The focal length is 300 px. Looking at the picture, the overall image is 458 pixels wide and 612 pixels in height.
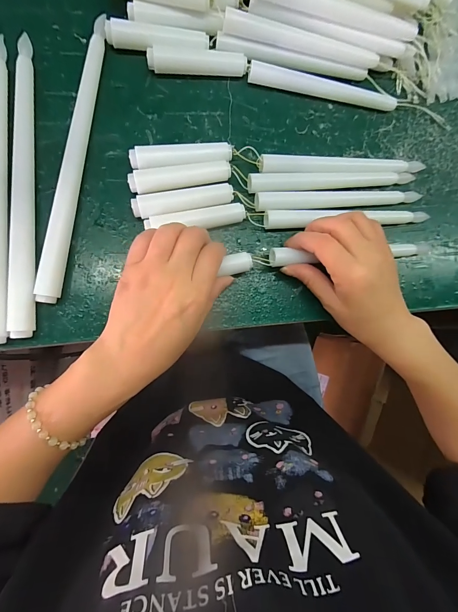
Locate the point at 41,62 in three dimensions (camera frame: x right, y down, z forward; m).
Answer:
(-0.160, -0.207, 0.254)

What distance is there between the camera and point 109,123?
26.2 cm

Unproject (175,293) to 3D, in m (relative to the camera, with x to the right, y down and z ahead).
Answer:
(-0.038, -0.009, 0.212)

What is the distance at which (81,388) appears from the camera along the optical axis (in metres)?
0.219

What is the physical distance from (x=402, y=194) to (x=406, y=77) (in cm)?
12.0

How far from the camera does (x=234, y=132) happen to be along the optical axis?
280mm

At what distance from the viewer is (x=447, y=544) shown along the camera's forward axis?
197mm

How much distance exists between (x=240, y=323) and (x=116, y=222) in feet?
0.472

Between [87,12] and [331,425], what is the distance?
49.8 centimetres

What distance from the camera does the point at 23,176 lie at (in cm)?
24.8

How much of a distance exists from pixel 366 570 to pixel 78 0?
483 millimetres

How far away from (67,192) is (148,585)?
0.286m

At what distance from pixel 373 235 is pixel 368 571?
0.230 metres

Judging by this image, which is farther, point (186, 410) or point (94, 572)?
point (186, 410)

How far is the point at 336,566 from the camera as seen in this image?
0.187 metres

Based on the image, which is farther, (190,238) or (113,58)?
(113,58)

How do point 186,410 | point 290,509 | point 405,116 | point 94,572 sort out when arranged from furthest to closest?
point 186,410, point 405,116, point 290,509, point 94,572

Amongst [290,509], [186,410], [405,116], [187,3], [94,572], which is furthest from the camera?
[186,410]

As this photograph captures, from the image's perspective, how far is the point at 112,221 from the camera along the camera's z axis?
264 millimetres

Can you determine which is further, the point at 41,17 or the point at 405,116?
the point at 405,116

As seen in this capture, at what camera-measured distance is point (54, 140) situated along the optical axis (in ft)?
0.846

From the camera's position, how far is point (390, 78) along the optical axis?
302mm

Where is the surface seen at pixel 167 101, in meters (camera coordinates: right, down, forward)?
(-0.056, -0.188, 0.273)
